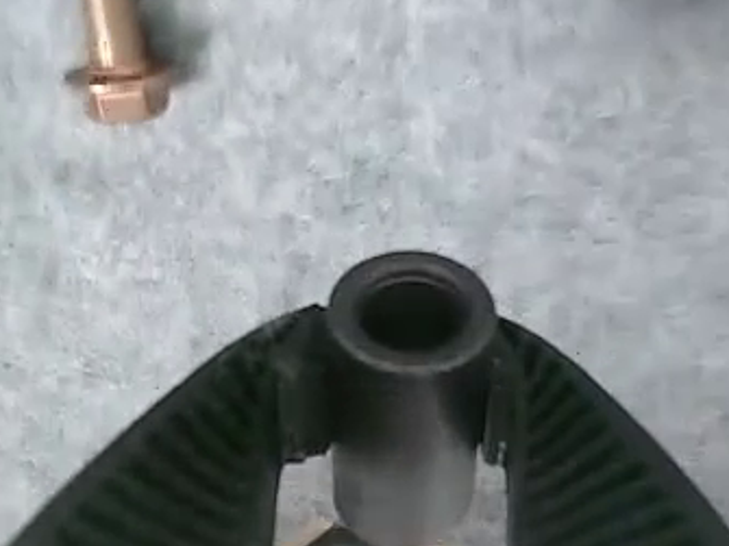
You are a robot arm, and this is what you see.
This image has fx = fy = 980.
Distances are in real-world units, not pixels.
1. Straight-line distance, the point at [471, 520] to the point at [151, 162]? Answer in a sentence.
In the real scene, the point at [471, 520] and the point at [151, 162] are separated by 4.8 inches, point to point.
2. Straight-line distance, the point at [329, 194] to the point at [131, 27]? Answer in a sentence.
In the real scene, the point at [329, 194] and the point at [131, 27] are separated by 2.1 inches, point to point.
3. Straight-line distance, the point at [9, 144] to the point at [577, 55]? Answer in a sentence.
In the real scene, the point at [9, 144] and the point at [577, 55] are separated by 4.6 inches, point to point.
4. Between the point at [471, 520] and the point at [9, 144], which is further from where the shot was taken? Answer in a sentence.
Of the two, the point at [9, 144] and the point at [471, 520], the farther is the point at [471, 520].
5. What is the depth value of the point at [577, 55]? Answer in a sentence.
As far as I can tell, the point at [577, 55] is 7.4 inches from the camera.
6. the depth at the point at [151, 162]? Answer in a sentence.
As far as I can tell, the point at [151, 162] is 8.2 inches from the camera.
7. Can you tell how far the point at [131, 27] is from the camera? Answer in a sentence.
The point at [131, 27] sits 7.2 inches from the camera.
